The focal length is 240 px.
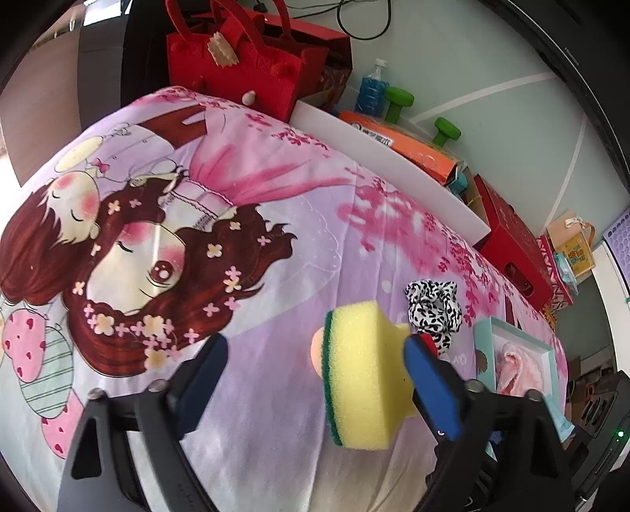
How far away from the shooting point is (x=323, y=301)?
0.640 ft

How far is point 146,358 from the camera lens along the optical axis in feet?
0.404

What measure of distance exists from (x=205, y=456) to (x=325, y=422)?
0.281 feet

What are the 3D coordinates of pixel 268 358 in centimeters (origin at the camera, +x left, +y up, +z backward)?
(3.1, -5.9, -15.6)

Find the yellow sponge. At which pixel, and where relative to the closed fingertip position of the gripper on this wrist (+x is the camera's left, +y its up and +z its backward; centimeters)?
(362, 374), offset (-2.2, -1.1, 3.2)

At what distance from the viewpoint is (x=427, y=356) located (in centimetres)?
8.8

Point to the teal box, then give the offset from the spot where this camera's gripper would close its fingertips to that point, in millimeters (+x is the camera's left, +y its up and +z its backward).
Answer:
(482, 335), offset (-207, -43, -106)

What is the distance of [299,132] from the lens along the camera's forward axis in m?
0.331

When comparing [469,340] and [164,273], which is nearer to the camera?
[164,273]

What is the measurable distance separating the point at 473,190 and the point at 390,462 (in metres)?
0.577

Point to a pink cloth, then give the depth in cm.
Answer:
(512, 366), 17.9 cm

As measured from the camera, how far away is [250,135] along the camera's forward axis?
276 mm

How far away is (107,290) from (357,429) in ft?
0.610

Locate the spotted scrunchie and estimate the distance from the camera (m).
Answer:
(433, 307), 0.208 m

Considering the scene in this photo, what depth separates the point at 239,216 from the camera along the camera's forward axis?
20.7cm

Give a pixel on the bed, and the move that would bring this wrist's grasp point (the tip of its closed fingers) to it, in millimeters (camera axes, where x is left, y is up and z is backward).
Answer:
(256,221), offset (51, 80, -81)

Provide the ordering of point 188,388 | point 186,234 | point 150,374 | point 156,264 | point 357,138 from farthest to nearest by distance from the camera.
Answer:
point 357,138 → point 186,234 → point 156,264 → point 150,374 → point 188,388

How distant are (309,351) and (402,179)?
1.030 feet

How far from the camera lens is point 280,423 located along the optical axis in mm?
135

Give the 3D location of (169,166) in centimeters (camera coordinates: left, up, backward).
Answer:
(14.7, 10.7, -19.8)

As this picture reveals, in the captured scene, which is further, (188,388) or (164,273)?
(164,273)

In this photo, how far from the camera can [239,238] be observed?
0.641 feet
